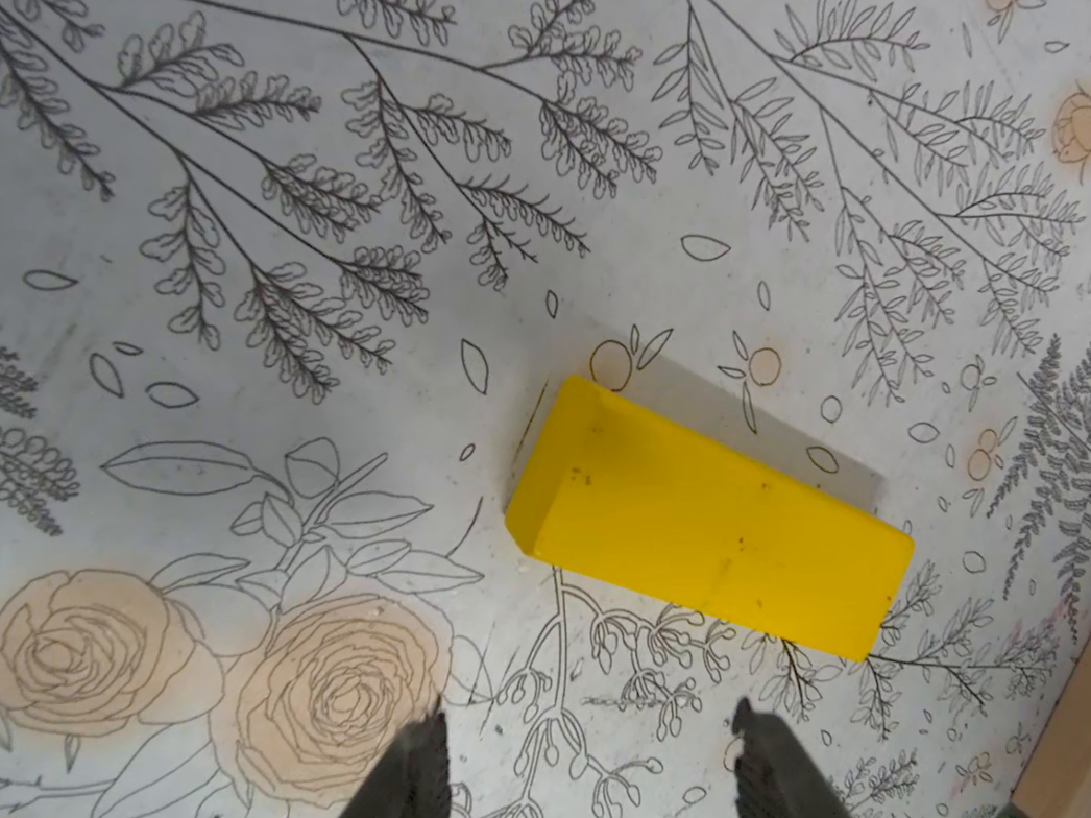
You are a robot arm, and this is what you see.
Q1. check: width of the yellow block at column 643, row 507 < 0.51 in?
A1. no

